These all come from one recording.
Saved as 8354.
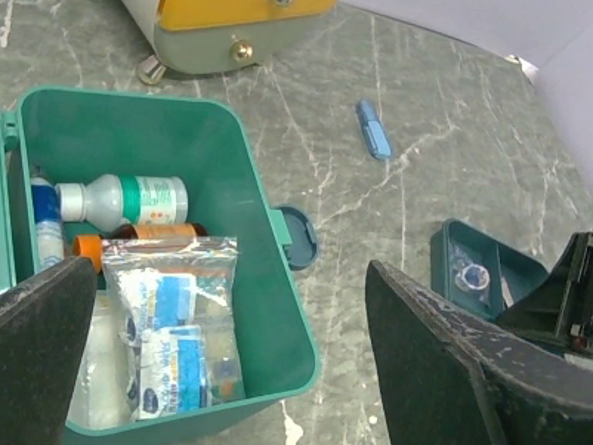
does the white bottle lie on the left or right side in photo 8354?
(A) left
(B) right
A
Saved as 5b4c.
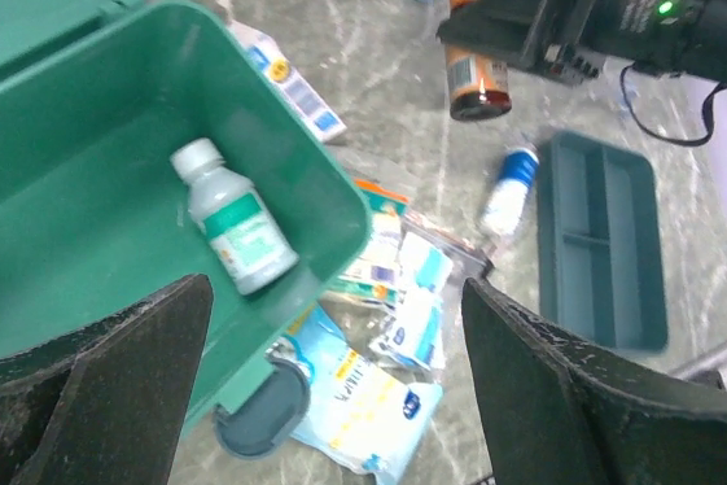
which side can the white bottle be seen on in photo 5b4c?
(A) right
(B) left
B
